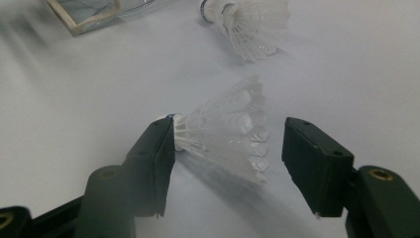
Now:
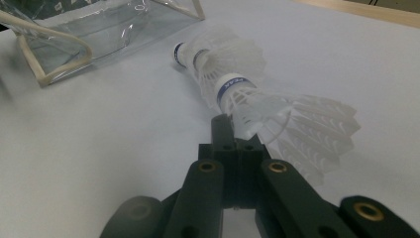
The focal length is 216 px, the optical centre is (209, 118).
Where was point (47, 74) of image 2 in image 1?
[78, 24]
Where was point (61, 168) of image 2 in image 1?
[103, 100]
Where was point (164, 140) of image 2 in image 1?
[195, 81]
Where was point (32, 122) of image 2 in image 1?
[69, 64]
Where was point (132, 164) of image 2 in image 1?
[166, 99]
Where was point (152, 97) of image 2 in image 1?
[180, 47]
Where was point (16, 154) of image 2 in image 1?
[59, 89]
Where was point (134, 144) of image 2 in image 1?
[167, 84]
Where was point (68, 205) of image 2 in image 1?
[113, 128]
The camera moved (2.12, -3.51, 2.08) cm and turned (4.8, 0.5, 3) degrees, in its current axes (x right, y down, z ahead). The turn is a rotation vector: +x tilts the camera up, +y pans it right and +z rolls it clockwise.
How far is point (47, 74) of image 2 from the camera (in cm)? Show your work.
Same point in image 1: (78, 24)
Lens distortion: small
With the camera's turn undone = (78, 24) rotated by (-4.8, -0.5, -3) degrees = (75, 51)
Parallax in x = 75 - 47 = 28 px
Pixels from centre = 75 - 209 = -134 px
Depth = (focal length * move right - pixels from centre * move ahead) / parallax = (216 * 2.12 - (-134) * 2.08) / 28 = (457.92 - (-278.72)) / 28 = 736.64 / 28 = 26.3 cm
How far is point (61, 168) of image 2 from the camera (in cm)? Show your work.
Same point in image 1: (103, 100)
Lens distortion: small
With the camera's turn undone = (103, 100) rotated by (-4.8, -0.5, -3) degrees = (101, 124)
Parallax in y = 124 - 168 = -44 px
Pixels from centre = 124 - 118 = 6 px
Depth = (focal length * move down - pixels from centre * move ahead) / parallax = (216 * (-3.51) - 6 * 2.08) / (-44) = (-758.16 - 12.48) / (-44) = -770.64 / (-44) = 17.5 cm
